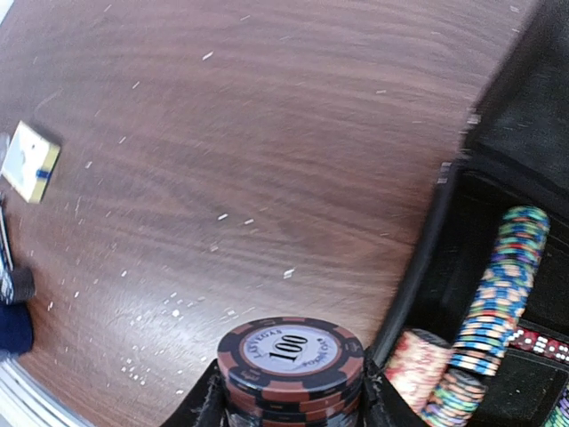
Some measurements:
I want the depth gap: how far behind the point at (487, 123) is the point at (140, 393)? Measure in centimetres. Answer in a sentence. Compared with the point at (487, 123), the point at (140, 393) is farther from the lens by 6.9 cm.
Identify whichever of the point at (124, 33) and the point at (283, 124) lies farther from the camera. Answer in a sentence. Ranking the point at (124, 33) and the point at (283, 124) by depth, the farther comes out as the point at (124, 33).
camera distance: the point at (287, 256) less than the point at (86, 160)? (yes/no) yes
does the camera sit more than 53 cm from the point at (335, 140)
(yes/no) no
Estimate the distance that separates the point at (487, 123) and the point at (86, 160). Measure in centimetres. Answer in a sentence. The distance of the point at (487, 123) from the point at (86, 160) is about 34.5 cm.
